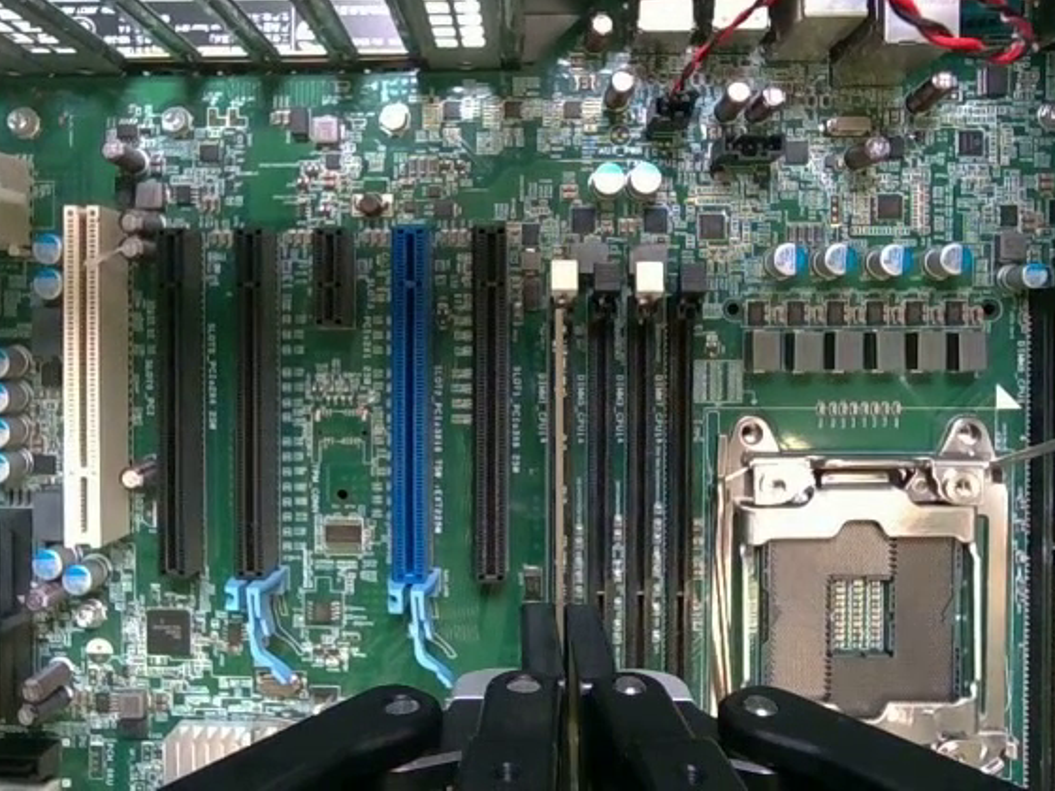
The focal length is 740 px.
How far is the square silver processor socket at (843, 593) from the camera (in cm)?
19.3
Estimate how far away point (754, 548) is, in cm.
19.1
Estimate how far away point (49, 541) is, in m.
0.20
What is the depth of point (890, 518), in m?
0.19
